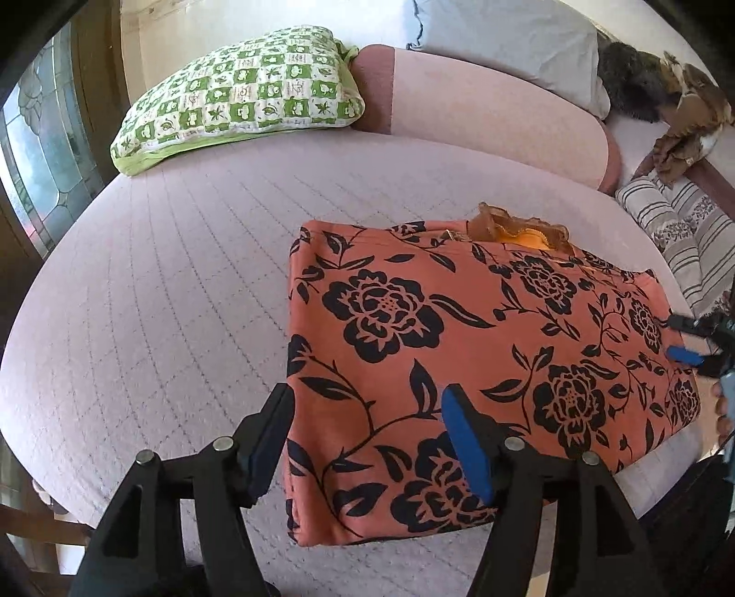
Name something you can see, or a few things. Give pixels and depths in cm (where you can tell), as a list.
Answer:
- quilted pale bed [161,285]: 21.3 cm
- green checked pillow [243,105]: 34.5 cm
- ruffled yellow-orange collar [523,231]: 28.4 cm
- pink bolster [482,110]: 42.6 cm
- grey pillow [505,42]

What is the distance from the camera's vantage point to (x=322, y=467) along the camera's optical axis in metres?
0.120

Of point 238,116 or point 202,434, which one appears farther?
point 238,116

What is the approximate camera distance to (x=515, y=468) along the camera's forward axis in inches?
2.39

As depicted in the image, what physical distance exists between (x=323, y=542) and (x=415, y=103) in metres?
0.628

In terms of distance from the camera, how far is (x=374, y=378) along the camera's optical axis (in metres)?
0.154

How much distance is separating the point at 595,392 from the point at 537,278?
120mm

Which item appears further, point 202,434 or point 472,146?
point 472,146

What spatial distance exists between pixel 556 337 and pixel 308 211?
0.888ft

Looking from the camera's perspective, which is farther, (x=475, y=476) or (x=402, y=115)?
(x=402, y=115)

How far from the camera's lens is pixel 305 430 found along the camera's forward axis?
5.08 inches

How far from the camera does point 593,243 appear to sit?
32.1 cm

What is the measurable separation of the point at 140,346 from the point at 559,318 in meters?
0.350

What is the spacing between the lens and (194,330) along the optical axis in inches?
7.49

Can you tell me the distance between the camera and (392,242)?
9.00 inches

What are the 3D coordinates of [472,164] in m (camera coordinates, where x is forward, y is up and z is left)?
(0.425, 0.261, -0.187)

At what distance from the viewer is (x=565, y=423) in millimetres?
142

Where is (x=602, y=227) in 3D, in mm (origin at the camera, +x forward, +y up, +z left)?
(370, 158, -438)
